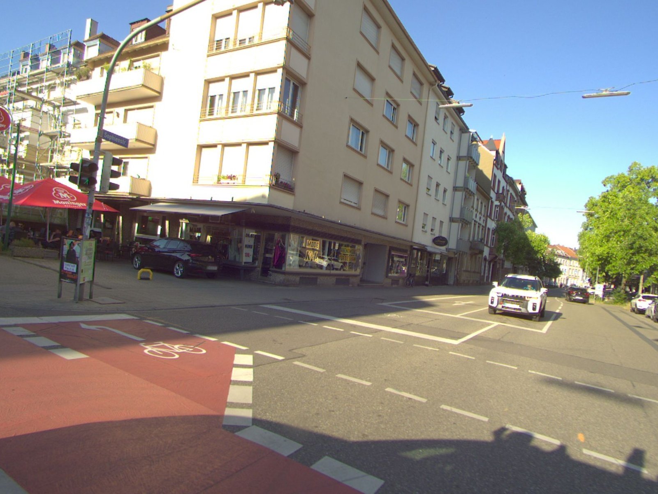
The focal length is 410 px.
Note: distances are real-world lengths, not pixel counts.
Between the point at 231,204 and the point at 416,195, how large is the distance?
17650 mm

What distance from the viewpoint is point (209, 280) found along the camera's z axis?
16108mm

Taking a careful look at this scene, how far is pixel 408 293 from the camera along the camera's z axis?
24.5 metres

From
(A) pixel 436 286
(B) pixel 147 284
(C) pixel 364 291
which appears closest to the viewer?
(B) pixel 147 284

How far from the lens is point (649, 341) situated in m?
14.4

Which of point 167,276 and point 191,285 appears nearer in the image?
point 191,285

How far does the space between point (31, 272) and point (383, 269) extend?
61.0ft

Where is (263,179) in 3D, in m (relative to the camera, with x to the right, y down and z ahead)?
(-2.57, -2.56, 16.02)

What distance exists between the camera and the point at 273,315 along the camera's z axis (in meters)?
10.1

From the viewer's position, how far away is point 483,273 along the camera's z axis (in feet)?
180

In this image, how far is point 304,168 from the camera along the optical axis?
687 inches

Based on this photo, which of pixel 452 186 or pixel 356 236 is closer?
pixel 356 236

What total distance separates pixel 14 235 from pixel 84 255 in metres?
9.89

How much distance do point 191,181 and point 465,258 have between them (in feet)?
110

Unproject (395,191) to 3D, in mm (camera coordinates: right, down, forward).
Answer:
(4303, -3449, 26231)

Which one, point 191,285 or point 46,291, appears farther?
point 191,285

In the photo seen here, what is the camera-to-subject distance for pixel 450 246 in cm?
3732

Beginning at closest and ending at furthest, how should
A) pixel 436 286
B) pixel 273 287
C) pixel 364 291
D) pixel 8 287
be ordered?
pixel 8 287 < pixel 273 287 < pixel 364 291 < pixel 436 286

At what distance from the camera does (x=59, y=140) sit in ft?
92.5

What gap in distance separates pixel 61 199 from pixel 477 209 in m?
41.6

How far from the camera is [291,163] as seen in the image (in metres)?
17.1

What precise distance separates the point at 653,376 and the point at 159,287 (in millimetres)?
12465

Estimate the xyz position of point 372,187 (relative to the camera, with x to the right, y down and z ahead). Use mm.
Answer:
(2522, -3247, 23354)
